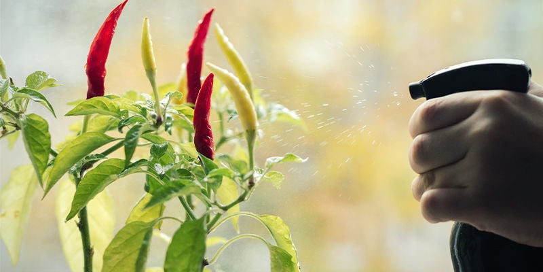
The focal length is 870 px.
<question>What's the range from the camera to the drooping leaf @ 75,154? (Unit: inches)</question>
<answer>20.9 inches</answer>
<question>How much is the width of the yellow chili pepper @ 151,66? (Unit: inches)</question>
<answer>0.3 inches</answer>
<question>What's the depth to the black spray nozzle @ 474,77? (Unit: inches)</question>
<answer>20.9 inches</answer>
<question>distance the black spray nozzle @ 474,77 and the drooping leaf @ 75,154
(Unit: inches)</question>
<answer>9.7 inches</answer>
